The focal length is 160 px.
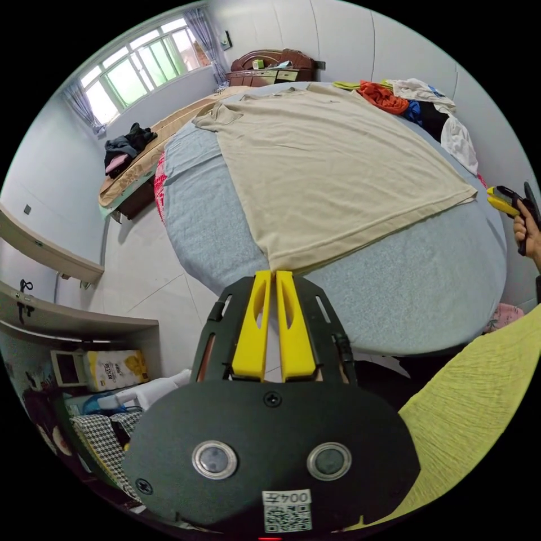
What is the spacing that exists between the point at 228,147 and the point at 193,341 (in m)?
1.282

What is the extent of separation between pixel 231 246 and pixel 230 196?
10.2cm

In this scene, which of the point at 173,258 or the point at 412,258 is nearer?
the point at 412,258

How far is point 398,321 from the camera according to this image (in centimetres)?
16.8

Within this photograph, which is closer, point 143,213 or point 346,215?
point 346,215

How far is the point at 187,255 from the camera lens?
0.234 meters

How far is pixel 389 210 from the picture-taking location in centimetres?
21.1

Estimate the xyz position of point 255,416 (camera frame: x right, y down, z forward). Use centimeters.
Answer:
(-0.6, 4.7, 4.1)

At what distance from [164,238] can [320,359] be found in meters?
1.835

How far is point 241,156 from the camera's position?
0.287 metres

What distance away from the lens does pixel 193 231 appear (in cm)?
24.5

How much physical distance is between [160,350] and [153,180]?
1908 mm

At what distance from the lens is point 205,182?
279 mm

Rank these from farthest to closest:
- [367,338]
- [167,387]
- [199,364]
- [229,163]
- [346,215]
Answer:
[167,387]
[229,163]
[346,215]
[367,338]
[199,364]

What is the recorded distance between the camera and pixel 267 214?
23.1cm

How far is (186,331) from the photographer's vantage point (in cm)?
114.7

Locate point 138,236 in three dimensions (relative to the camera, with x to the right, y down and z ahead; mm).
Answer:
(-1666, -486, 1510)

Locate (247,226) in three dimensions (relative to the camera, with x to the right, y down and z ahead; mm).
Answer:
(-39, -76, 232)

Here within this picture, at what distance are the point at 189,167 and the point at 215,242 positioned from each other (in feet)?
0.852

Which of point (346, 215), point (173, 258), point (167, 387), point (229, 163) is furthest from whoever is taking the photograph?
point (173, 258)

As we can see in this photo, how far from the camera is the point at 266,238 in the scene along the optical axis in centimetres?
21.8

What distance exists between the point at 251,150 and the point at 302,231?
25.1cm
